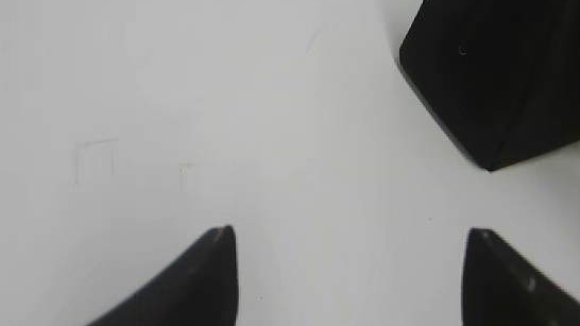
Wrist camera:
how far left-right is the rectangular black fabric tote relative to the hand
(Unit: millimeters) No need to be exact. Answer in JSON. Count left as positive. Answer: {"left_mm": -120}
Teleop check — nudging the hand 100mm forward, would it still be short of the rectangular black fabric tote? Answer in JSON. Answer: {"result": true}
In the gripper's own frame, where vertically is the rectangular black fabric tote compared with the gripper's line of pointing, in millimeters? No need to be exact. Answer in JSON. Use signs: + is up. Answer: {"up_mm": 8}
